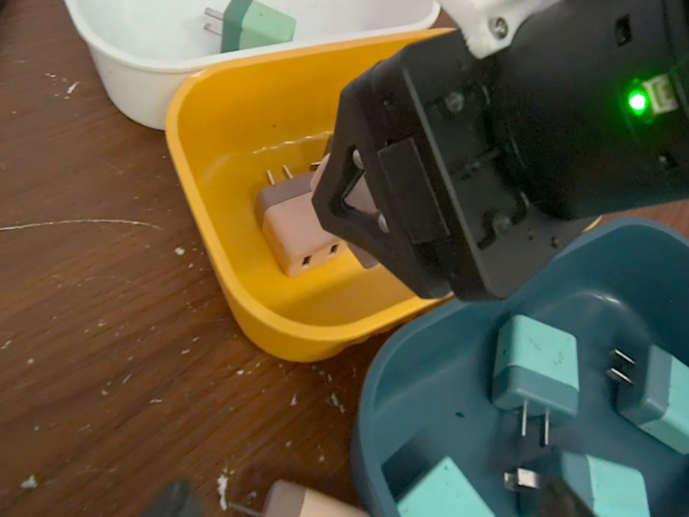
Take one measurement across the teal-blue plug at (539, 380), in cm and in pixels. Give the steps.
Actual span ≈ 4.5 cm
Edge pixels: (493, 374), (578, 386)
Span in the image = √((578 − 493)² + (386 − 374)²) = 86 px
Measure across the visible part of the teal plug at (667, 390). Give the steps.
Actual span ≈ 4.4 cm
Edge pixels: (641, 429), (685, 364)
Span in the image = √((685 − 641)² + (429 − 364)²) = 78 px
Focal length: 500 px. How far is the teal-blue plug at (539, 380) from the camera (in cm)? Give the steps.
Distance from the camera = focal length × actual span ÷ span in the image = 500 × 4.5 ÷ 86 = 26.2 cm
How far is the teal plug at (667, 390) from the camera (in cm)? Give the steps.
Distance from the camera = focal length × actual span ÷ span in the image = 500 × 4.4 ÷ 78 = 28.2 cm
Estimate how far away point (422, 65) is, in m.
0.128
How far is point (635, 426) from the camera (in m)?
0.298
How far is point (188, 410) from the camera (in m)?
0.247
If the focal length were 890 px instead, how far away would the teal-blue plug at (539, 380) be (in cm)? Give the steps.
Distance from the camera = focal length × actual span ÷ span in the image = 890 × 4.5 ÷ 86 = 46.6 cm
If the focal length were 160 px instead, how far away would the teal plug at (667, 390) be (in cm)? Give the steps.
Distance from the camera = focal length × actual span ÷ span in the image = 160 × 4.4 ÷ 78 = 9.0 cm
